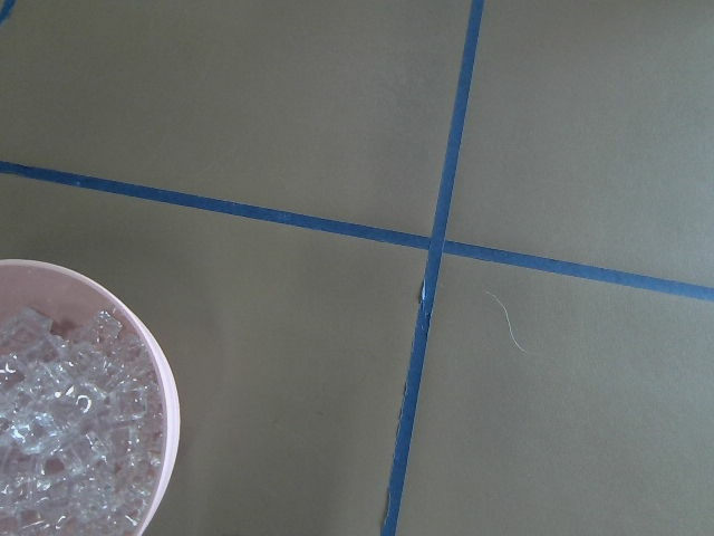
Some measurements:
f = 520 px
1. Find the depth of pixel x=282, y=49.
approx. 43 cm
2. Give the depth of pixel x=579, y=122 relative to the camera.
approx. 42 cm
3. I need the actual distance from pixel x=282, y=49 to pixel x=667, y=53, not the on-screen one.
approx. 32 cm
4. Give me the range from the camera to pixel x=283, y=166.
approx. 41 cm
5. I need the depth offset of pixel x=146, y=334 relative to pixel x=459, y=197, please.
approx. -11 cm
